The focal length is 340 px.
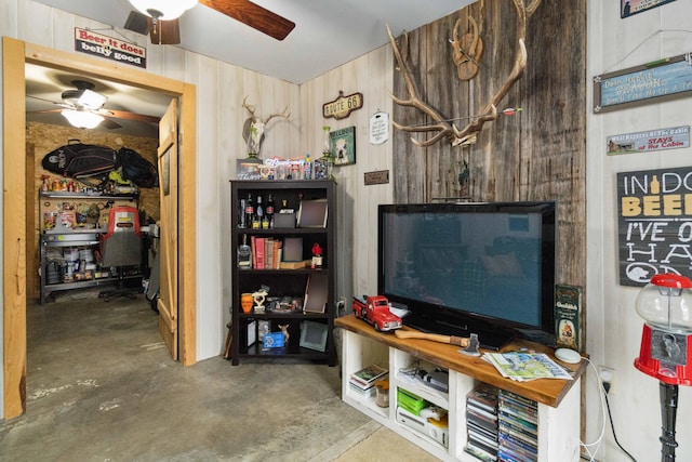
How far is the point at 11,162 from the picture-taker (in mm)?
1866

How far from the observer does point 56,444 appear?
1.69 m

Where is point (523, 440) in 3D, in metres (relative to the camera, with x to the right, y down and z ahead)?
(0.73, 0.86, 1.39)

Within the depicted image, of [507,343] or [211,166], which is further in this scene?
[211,166]

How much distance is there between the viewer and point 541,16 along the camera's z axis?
171 centimetres

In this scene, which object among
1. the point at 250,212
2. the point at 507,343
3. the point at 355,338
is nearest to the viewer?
the point at 507,343

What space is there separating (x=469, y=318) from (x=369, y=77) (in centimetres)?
186

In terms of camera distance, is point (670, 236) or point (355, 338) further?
point (355, 338)

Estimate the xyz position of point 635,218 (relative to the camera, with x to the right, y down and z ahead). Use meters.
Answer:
(1.24, -0.06, 1.45)

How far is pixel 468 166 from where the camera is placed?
198 centimetres

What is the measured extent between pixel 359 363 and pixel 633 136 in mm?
1802

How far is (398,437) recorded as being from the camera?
1.74 m

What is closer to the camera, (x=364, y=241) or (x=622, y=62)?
(x=622, y=62)

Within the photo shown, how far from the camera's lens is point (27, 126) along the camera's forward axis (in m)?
4.58

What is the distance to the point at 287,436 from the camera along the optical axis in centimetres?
173

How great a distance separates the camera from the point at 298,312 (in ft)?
8.57

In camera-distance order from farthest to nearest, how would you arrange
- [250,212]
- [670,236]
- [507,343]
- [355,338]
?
[250,212] → [355,338] → [507,343] → [670,236]

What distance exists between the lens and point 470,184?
198 cm

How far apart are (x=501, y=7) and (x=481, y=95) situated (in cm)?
46

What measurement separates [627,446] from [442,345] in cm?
87

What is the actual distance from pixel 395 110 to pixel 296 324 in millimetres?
1852

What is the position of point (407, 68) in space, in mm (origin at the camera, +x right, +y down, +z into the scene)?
(399, -1059, 2217)

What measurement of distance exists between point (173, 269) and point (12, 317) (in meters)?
0.99
